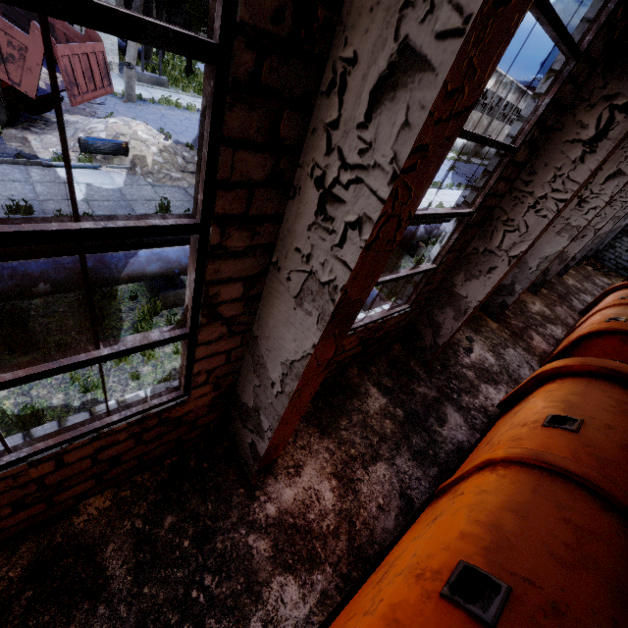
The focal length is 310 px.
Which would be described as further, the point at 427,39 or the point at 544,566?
the point at 544,566

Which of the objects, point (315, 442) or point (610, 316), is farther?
point (610, 316)

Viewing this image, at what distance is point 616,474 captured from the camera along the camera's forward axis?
11.7 feet

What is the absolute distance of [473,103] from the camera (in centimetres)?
170

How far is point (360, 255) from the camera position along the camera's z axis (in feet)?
6.72

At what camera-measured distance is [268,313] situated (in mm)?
3018

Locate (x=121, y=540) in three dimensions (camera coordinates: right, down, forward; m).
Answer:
(-2.13, 2.50, 3.48)

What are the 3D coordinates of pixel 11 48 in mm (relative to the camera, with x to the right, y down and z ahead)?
(-8051, -7060, 8352)

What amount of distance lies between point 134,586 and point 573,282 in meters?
20.4

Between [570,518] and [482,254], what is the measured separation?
4.16 metres

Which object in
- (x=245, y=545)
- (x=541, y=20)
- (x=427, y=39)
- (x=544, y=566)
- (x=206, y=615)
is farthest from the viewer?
(x=245, y=545)

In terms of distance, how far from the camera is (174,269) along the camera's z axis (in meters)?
6.05

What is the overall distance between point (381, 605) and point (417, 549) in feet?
2.39

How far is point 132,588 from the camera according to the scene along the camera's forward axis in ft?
10.6

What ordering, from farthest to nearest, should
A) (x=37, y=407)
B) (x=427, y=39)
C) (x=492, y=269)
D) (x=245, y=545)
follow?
(x=492, y=269) > (x=37, y=407) > (x=245, y=545) > (x=427, y=39)

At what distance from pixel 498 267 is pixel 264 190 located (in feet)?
16.4

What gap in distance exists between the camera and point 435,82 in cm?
147

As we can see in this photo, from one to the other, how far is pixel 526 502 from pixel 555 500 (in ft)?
0.96

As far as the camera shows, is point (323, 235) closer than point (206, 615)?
Yes

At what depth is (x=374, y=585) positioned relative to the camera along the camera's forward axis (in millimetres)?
3418

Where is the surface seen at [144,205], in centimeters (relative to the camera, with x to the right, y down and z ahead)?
(-502, -322, 932)

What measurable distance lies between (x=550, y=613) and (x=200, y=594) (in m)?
3.24

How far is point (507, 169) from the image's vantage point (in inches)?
182
